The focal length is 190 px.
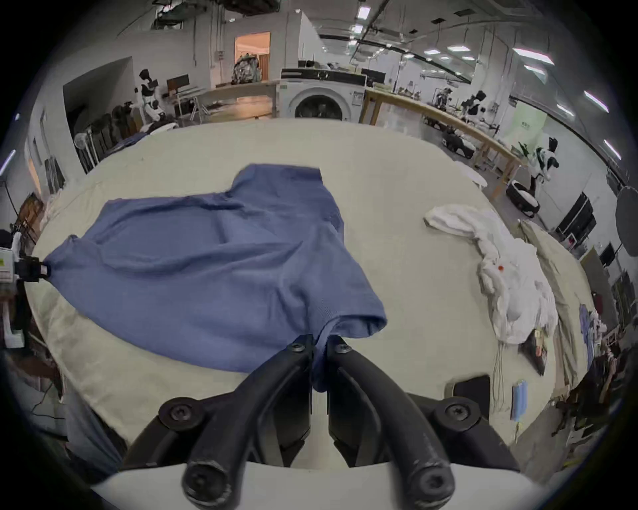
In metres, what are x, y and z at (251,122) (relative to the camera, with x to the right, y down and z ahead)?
(-0.305, -0.598, 0.682)

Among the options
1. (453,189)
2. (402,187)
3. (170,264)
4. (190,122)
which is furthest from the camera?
(190,122)

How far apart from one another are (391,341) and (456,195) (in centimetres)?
47.9

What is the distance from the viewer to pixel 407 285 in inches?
9.87

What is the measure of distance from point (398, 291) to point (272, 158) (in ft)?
1.405

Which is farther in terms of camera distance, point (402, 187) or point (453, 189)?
point (453, 189)

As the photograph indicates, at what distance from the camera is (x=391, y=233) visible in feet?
1.015

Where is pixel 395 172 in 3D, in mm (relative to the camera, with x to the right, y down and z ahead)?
(209, -225, 459)

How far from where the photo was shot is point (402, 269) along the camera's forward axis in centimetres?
26.6

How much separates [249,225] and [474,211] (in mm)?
464

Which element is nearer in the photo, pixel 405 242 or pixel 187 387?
pixel 187 387

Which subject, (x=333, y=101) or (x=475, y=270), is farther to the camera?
(x=333, y=101)

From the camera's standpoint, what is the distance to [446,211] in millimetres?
342

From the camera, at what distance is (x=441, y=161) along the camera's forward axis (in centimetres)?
61.1

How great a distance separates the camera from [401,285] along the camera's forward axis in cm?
25.0

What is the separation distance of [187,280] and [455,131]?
456.1 centimetres

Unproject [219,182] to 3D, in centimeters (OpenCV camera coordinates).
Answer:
(-22.4, -16.4, 36.7)

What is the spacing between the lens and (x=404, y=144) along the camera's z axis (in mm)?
651

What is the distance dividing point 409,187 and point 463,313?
1.060 ft

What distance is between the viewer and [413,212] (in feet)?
1.171

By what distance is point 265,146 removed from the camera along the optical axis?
19.48 inches

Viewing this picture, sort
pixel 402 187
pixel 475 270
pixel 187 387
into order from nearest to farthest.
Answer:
pixel 187 387, pixel 475 270, pixel 402 187
